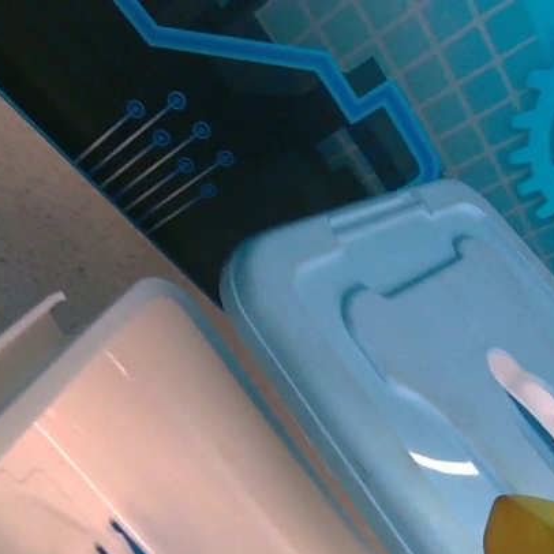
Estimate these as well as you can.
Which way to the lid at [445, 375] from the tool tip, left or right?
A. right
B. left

A.

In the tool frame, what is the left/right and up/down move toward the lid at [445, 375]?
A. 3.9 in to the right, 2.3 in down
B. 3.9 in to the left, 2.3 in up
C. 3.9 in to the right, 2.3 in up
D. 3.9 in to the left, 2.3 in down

A.

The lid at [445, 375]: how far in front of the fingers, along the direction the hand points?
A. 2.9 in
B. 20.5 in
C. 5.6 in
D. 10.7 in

C.

